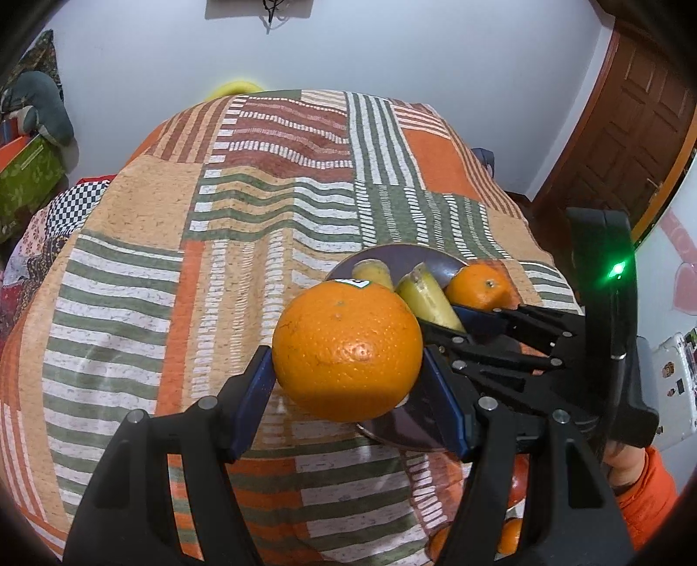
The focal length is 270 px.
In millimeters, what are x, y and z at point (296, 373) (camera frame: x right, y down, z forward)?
(-20, 34, 93)

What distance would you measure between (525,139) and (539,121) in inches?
7.26

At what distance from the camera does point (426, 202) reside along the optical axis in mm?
348

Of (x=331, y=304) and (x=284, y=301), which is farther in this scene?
(x=284, y=301)

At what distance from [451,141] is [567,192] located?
1732mm

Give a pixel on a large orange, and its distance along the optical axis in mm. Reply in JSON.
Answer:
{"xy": [348, 351], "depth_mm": 92}

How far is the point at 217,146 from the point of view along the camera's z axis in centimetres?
28.1

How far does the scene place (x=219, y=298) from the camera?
21.6 centimetres

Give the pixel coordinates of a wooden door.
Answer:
[632, 131]

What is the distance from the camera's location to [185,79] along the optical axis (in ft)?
2.278

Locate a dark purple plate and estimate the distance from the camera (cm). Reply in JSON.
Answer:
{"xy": [405, 257], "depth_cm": 26.1}

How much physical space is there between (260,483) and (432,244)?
11.79 inches

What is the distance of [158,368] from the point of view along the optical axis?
165mm

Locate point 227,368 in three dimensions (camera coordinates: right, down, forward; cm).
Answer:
(-9.2, 6.6, 17.9)

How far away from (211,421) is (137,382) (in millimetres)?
154

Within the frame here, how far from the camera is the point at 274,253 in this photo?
0.230 m

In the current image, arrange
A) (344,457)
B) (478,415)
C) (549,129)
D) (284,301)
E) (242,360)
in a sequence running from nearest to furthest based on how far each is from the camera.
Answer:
1. (478,415)
2. (344,457)
3. (242,360)
4. (284,301)
5. (549,129)

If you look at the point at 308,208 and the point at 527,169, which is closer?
the point at 308,208

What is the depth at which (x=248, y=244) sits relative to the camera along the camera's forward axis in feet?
0.819

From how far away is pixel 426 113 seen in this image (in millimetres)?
503
